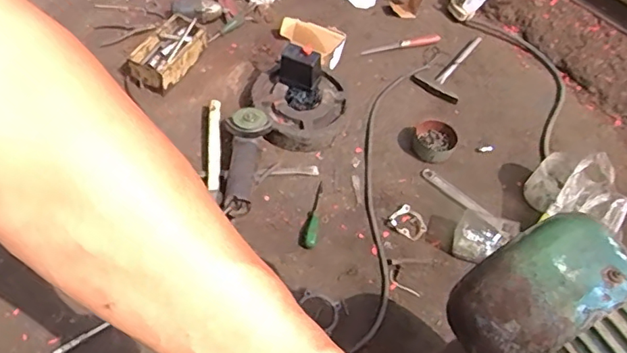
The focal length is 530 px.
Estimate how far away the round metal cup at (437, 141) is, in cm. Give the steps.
Edge pixels: (411, 141), (457, 141)
True span ≈ 11.4 cm
Span in the image = 457 − 411 = 46 px
Depth = focal length × true span ÷ span in the image = 530 × 11.4 ÷ 46 = 131.3 cm
